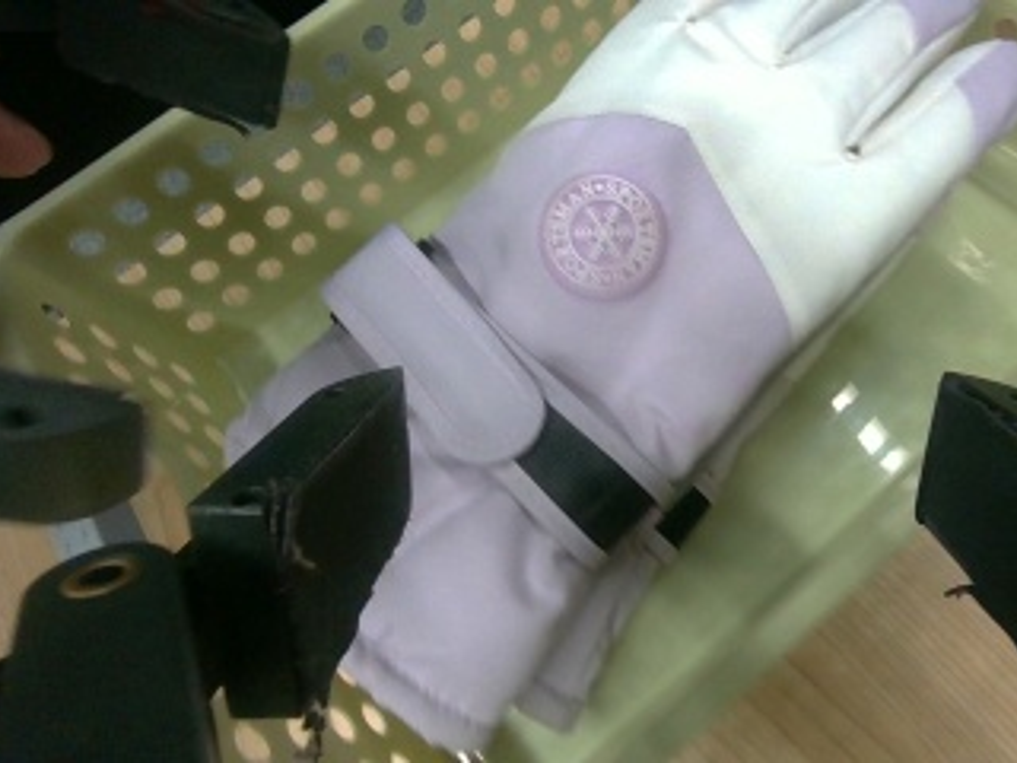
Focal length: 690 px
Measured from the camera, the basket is 21.9 centimeters away.
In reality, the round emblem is 2.8 centimeters wide.
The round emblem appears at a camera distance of 16.2 centimeters.
